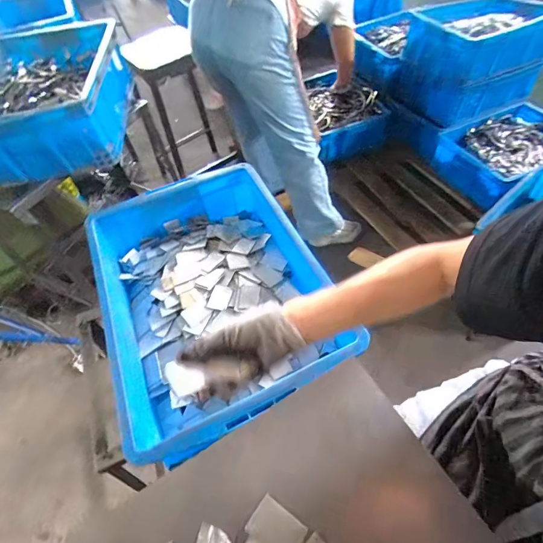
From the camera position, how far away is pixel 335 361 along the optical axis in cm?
48.9

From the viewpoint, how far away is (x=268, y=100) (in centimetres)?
112.9

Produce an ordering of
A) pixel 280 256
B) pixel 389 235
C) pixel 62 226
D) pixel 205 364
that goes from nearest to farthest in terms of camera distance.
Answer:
pixel 205 364 → pixel 280 256 → pixel 62 226 → pixel 389 235

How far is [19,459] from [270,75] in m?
1.464

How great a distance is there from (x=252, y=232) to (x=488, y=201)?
123.2 cm

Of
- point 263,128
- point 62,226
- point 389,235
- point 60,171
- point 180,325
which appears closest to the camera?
point 180,325

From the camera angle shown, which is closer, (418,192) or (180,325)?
(180,325)

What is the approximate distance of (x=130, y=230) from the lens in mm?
772

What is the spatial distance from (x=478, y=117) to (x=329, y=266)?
90.6 centimetres

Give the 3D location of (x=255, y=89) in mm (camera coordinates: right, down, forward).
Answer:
(-50, -564, 1111)

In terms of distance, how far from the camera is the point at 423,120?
5.178ft

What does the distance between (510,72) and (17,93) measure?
1740 millimetres

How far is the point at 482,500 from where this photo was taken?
36.6 cm

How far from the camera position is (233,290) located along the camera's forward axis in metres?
0.648

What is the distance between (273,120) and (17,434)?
1365 millimetres

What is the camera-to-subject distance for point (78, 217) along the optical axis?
1.403m

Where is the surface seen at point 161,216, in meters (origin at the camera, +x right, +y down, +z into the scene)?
(-0.240, -0.121, 0.786)

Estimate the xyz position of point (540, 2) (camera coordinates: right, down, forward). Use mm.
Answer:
(1210, -1210, 1611)

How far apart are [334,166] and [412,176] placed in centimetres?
39.3

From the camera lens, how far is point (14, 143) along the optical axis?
81.8 centimetres

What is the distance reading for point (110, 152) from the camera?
0.872m

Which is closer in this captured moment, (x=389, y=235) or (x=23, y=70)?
(x=23, y=70)

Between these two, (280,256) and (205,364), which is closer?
(205,364)
